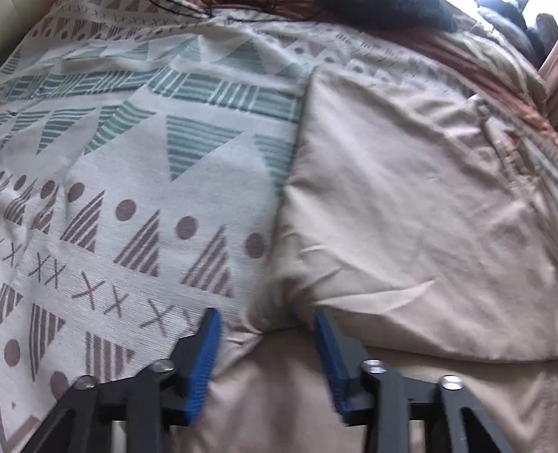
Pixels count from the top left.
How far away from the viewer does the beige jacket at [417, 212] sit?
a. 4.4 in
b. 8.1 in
b. 8.1 in
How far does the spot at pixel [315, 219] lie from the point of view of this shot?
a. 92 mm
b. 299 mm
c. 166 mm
c. 166 mm
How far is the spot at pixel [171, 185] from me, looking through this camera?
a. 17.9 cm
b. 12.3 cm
a. 17.9 cm
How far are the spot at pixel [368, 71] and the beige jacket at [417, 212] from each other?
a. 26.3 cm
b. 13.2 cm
a. 26.3 cm
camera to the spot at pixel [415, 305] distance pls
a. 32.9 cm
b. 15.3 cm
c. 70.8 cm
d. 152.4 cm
b. 15.3 cm
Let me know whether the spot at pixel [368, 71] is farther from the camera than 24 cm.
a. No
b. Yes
b. Yes
